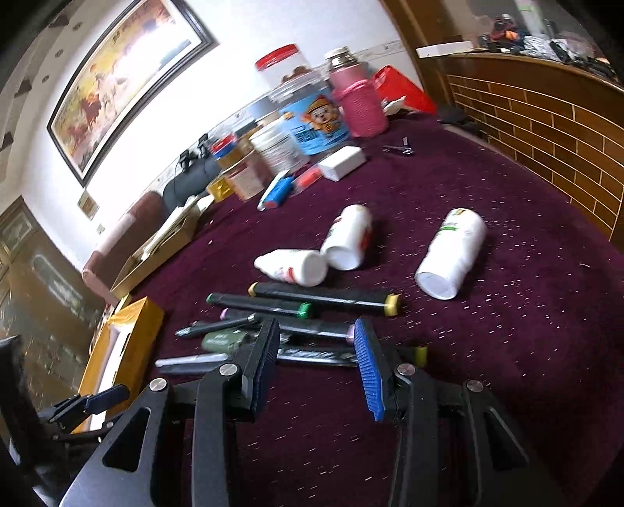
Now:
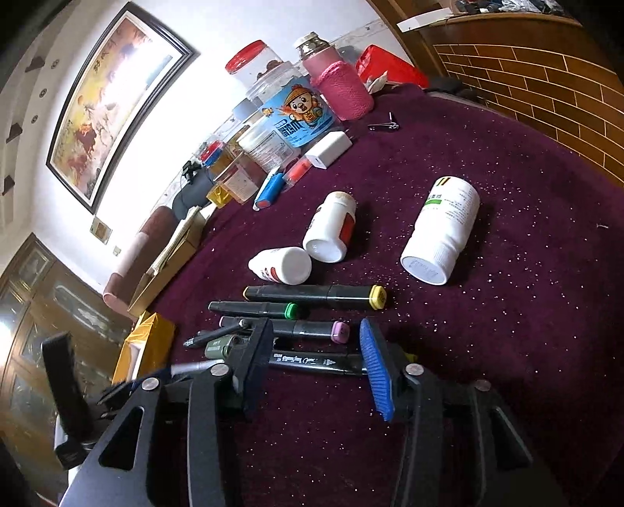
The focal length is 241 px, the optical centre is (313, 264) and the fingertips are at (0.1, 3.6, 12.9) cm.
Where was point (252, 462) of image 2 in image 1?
[254, 456]
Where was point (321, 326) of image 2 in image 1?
[337, 327]
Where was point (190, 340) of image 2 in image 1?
[185, 330]
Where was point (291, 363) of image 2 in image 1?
[304, 358]
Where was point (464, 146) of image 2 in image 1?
[474, 183]
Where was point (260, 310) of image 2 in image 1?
[270, 307]
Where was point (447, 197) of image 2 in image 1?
[462, 226]
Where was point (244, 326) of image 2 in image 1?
[253, 321]
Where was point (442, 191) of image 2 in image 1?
[458, 220]
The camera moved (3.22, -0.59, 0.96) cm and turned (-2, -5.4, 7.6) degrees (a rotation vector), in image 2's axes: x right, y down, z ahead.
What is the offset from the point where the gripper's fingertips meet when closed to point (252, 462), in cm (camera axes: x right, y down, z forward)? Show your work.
Match in image 1: (254, 456)
Lens distortion: too large to triangulate
Depth ≈ 12.4 cm
Right of the camera ≈ -4.3 cm
Down from the camera ≈ 14.1 cm
Offset = (right, down, depth) - fingertips = (-4.3, 14.1, 12.4) - (0.1, 3.6, 12.9) = (-4.4, 10.5, -0.5) cm
Would the fingertips close on that exact spot? no
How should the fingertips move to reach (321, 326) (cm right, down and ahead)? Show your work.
Match in image 1: (337, 327)
Lens distortion: small
Without the rotation = (337, 327) rotated by (2, 5.4, -7.6) degrees = (368, 314)
Disparity in x = 368 - 321 = 47 px
Pixels from centre = 368 - 313 = 55 px
Depth = (focal length * move right - pixels from centre * move ahead) / disparity = (241 * 3.22 - 55 * 0.96) / 47 = (776.02 - 52.8) / 47 = 723.22 / 47 = 15.4 cm
Right of the camera ≈ 0.6 cm
Down from the camera ≈ 4.1 cm
Offset = (right, down, depth) - fingertips = (0.6, 4.1, 15.4) - (0.1, 3.6, 12.9) = (0.5, 0.5, 2.5) cm
Would the fingertips close on that exact spot? no
